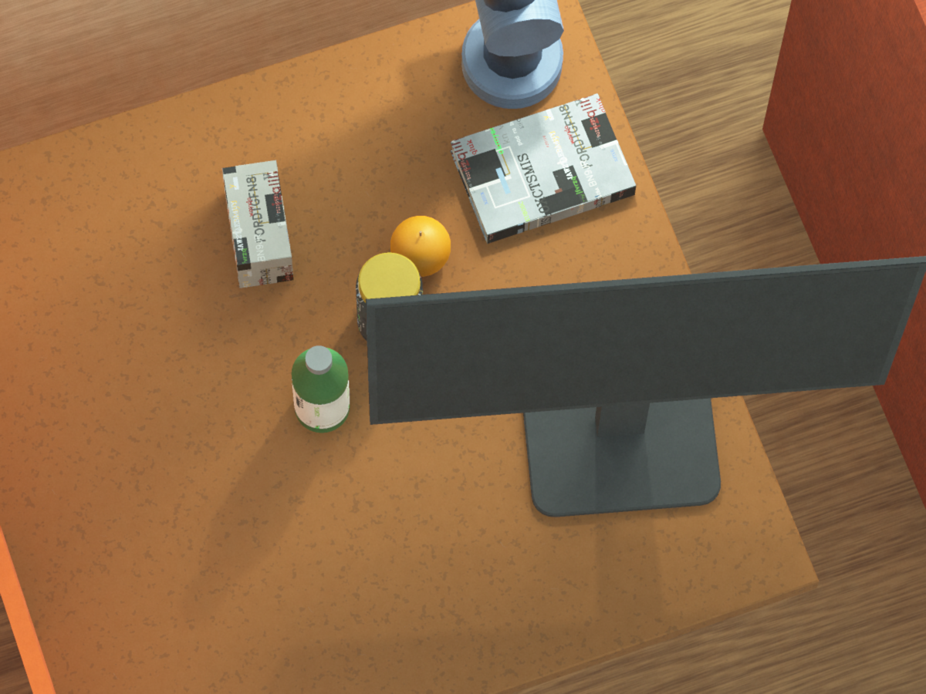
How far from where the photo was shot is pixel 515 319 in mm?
3612

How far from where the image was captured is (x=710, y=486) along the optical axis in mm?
3992

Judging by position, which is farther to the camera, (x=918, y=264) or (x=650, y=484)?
(x=650, y=484)

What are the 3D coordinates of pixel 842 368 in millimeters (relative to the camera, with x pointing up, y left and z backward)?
(-24, -421, -3838)

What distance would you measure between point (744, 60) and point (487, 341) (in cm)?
145.9

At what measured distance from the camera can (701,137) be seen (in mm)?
4965

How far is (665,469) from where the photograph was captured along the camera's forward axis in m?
3.999

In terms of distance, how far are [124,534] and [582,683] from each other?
3.022ft

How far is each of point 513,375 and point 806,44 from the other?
100.9 centimetres

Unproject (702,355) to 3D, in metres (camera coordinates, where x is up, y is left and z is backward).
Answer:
(-0.010, -0.261, -3.762)

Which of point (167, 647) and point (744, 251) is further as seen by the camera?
point (744, 251)

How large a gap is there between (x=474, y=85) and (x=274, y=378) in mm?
437

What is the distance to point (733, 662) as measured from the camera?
4683mm

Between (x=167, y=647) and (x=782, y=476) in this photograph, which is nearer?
(x=167, y=647)

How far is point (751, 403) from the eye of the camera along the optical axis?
4.819 m

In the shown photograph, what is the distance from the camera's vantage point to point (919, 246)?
437.3cm

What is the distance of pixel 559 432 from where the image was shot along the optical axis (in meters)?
4.014
